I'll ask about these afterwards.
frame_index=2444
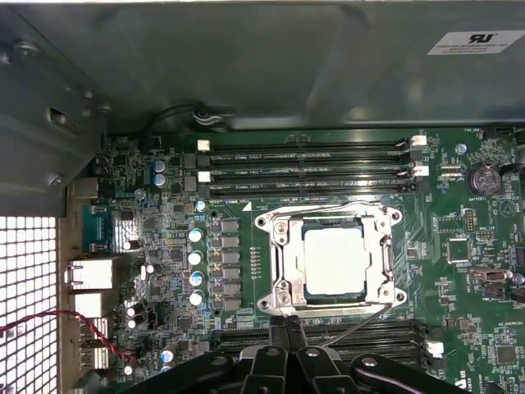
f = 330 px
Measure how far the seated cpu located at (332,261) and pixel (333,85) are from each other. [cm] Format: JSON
{"answer_cm": 11.2}
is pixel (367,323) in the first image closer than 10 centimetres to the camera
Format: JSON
{"answer": false}
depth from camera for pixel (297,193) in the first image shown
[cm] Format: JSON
{"answer_cm": 22.4}
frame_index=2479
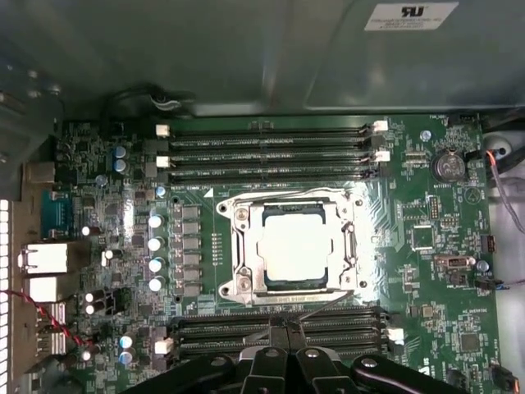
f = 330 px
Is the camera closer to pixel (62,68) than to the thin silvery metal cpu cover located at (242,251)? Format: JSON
{"answer": true}
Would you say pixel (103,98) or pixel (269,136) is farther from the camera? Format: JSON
{"answer": "pixel (269,136)"}
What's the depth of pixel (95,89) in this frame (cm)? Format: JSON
{"answer_cm": 17.9}
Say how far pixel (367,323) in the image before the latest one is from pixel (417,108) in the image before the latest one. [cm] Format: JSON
{"answer_cm": 14.5}
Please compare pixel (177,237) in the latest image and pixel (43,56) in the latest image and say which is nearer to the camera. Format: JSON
{"answer": "pixel (43,56) in the latest image"}
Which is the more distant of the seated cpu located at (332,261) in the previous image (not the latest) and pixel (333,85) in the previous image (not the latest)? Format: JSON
{"answer": "seated cpu located at (332,261) in the previous image (not the latest)"}
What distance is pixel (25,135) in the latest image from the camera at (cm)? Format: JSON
{"answer_cm": 15.8}
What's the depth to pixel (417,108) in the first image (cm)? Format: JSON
{"answer_cm": 20.0}
